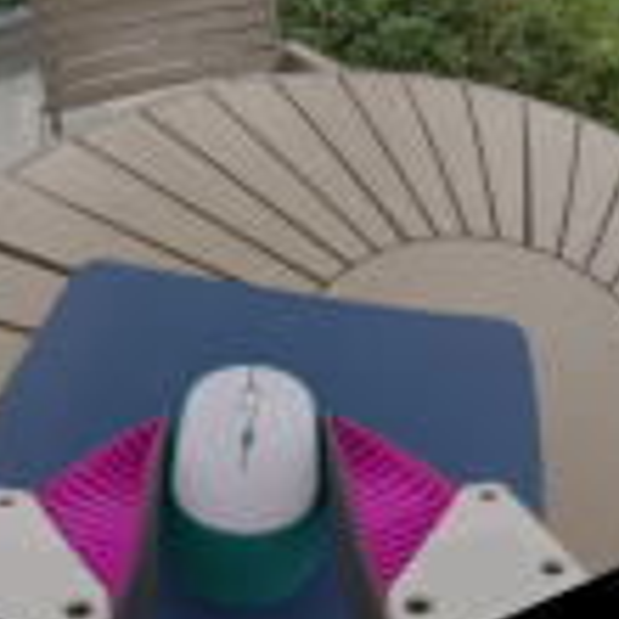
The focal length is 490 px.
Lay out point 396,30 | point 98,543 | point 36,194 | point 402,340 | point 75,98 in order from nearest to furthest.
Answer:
point 98,543
point 402,340
point 36,194
point 75,98
point 396,30

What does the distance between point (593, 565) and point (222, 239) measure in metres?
0.282

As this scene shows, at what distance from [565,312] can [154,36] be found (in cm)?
80.0

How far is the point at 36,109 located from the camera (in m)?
0.689

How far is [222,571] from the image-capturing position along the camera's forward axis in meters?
0.133

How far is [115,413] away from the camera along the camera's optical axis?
0.684ft

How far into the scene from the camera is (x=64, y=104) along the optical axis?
720mm

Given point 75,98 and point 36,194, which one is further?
point 75,98

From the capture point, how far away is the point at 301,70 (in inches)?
33.66

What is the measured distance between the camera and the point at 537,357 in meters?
0.253

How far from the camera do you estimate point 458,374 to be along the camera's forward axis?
0.780 ft

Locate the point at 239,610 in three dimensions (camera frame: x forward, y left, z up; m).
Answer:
(0.157, 0.022, -0.114)

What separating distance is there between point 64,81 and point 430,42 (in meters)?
1.535

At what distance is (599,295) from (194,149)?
323 millimetres

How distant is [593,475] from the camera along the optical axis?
204 millimetres

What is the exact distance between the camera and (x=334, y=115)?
0.423 m

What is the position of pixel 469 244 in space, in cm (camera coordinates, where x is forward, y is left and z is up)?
(31.2, -10.7, 4.0)

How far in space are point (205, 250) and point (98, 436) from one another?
0.135 meters

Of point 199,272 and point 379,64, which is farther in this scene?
point 379,64

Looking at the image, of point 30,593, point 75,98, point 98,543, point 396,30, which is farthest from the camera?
point 396,30

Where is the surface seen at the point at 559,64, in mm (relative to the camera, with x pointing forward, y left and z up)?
(1411, -915, 805)

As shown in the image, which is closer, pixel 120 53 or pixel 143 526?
pixel 143 526

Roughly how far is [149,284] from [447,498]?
20.5 cm
